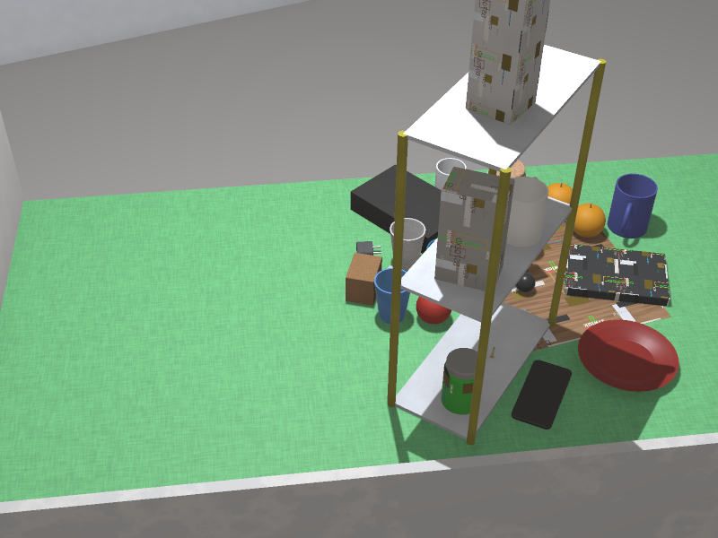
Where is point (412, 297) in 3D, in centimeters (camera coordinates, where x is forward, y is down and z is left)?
(196.8, 5.6, -10.6)

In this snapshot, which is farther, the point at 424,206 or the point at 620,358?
the point at 424,206

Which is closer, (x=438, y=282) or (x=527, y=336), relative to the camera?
(x=438, y=282)

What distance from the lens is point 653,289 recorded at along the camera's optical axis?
196.1cm

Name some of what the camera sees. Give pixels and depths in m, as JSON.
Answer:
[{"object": "phone", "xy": [541, 394], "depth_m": 1.768}, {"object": "plate", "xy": [628, 355], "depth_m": 1.847}]

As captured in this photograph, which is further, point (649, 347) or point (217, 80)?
point (217, 80)

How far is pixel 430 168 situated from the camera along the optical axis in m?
3.605

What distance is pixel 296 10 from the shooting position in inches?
177.76

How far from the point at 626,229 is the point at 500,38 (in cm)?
88.6

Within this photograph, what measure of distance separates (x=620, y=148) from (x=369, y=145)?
0.938m

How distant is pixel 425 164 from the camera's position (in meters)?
3.622

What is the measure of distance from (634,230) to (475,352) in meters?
0.596

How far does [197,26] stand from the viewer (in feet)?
14.416

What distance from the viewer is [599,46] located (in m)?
4.287

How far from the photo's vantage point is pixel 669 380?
178.1 cm

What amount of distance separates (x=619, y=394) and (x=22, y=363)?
3.569 ft

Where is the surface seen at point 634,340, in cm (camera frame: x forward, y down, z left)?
(187.5, 13.5, -51.9)

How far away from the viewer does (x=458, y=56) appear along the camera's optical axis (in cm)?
420.9
